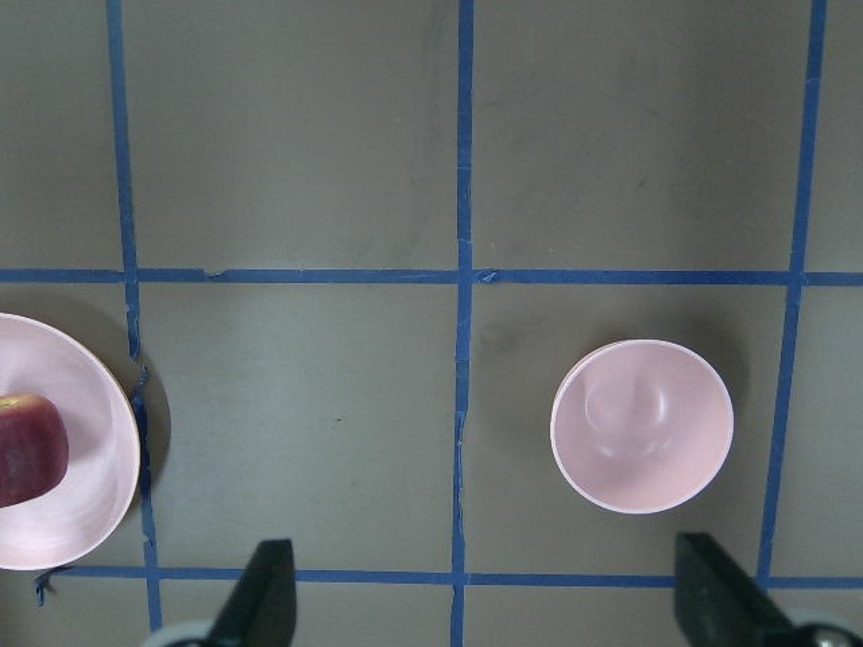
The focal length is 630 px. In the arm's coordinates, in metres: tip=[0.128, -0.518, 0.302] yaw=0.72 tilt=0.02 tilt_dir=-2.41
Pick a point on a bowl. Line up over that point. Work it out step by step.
Bowl: at (642, 414)
Going straight down, the gripper lands at: (460, 360)
Error right in the picture: about 0.134 m
Error up in the picture: about -0.042 m
Picture right, in the arm's axes = (cos(yaw), sin(yaw)) = (cos(0.72), sin(0.72)) = (0.752, 0.659)
Picture up, in the arm's axes = (-sin(yaw), cos(yaw)) = (-0.659, 0.752)
Move = error right * picture right + error up * picture up = 0.134 * (0.752, 0.659) + (-0.042) * (-0.659, 0.752) = (0.128, 0.057) m
Goal = tip + move = (0.128, -0.518) + (0.128, 0.057) = (0.256, -0.461) m
Length of the move = sqrt(0.128^2 + 0.057^2) = 0.140 m
Lined up before the move (within 0.02 m)? 0.140 >= 0.02, so no
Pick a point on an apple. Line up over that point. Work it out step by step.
Apple: at (34, 444)
Going straight down, the gripper lands at: (460, 360)
Error right in the picture: about -0.291 m
Error up in the picture: about -0.044 m
Picture right, in the arm's axes = (cos(yaw), sin(yaw)) = (cos(0.72), sin(0.72)) = (0.752, 0.659)
Picture up, in the arm's axes = (-sin(yaw), cos(yaw)) = (-0.659, 0.752)
Move = error right * picture right + error up * picture up = -0.291 * (0.752, 0.659) + (-0.044) * (-0.659, 0.752) = (-0.190, -0.225) m
Goal = tip + move = (0.128, -0.518) + (-0.190, -0.225) = (-0.062, -0.743) m
Length of the move = sqrt((-0.190)^2 + (-0.225)^2) = 0.294 m
Lined up before the move (within 0.02 m)? 0.294 >= 0.02, so no
